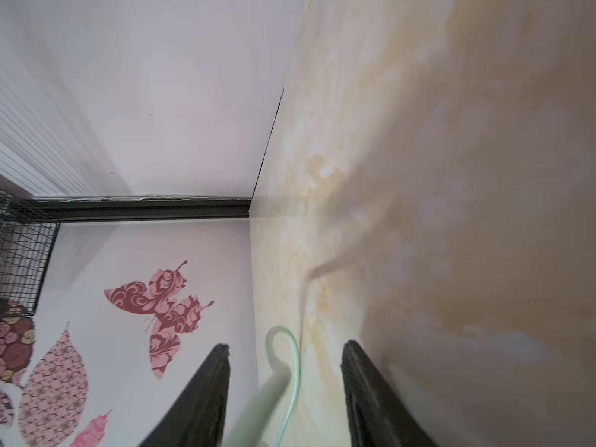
Operator: distance camera the surface at (203, 28)
(Unit: mm) Number only.
Robot: 199
Operator: Report the point-to-point distance between the surface at (124, 165) and the surface at (203, 28). (Unit: mm) Number only.
Robot: 265
Operator: Do you think the surface at (194, 141) or the surface at (39, 393) is closer to the camera?
Robot: surface at (194, 141)
Operator: The surface at (263, 137) or the surface at (446, 39), which one's closer?
Robot: surface at (446, 39)
Operator: Any idea how far the surface at (39, 393) is from the surface at (194, 141), in mm? Number only.
Robot: 449
Operator: How long would a straight line from the surface at (446, 39) to the surface at (263, 137) be, in mm? Number only.
Robot: 295
Operator: What's the depth of the surface at (124, 165) in this frame, in mm? Number only.
Robot: 370
Operator: Give the depth of the surface at (105, 161) relative to the camera. (Unit: mm) Number only.
Robot: 352
